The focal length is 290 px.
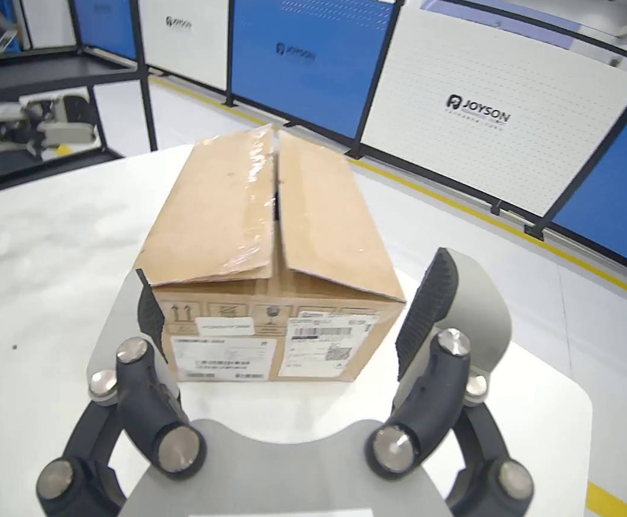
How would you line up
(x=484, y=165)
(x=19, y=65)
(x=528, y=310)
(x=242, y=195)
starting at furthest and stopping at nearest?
1. (x=484, y=165)
2. (x=528, y=310)
3. (x=19, y=65)
4. (x=242, y=195)

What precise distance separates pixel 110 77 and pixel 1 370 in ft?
2.362

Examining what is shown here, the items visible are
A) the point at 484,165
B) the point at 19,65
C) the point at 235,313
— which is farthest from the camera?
the point at 484,165

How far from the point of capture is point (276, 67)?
2322mm

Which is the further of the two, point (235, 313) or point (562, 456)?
point (562, 456)

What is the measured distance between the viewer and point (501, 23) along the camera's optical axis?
160.7 cm

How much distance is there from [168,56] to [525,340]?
3729 mm

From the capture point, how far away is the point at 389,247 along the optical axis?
160.0cm

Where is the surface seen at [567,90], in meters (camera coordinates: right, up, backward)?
(1.512, 0.982, -1.595)

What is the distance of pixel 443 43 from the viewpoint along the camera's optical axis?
177.8 centimetres

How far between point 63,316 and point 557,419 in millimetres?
668

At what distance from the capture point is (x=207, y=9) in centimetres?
225.4

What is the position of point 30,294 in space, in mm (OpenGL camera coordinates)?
(-386, -52, -366)

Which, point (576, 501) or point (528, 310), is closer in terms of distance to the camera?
point (576, 501)

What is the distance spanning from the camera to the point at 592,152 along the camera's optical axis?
1689mm

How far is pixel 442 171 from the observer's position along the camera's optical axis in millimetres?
2226

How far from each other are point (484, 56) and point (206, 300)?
2.296 m

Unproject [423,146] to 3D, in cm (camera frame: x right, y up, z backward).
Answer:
(84.4, 85.8, -220.4)

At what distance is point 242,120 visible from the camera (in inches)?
97.64

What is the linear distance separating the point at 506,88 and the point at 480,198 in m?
0.768

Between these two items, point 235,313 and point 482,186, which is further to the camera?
point 482,186

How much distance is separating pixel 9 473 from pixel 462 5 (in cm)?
258.4

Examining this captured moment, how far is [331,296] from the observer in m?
0.257
